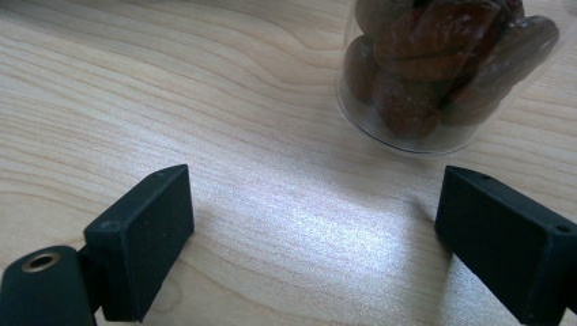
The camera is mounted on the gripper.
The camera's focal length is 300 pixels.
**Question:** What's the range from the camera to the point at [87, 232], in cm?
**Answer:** about 6 cm

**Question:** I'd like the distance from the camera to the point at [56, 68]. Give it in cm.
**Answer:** about 17 cm

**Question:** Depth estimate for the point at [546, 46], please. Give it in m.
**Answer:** about 0.09 m

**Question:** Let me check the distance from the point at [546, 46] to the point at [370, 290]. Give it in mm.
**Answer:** about 102 mm

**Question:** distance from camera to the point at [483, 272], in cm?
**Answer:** about 8 cm

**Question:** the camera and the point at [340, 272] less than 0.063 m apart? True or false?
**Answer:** false

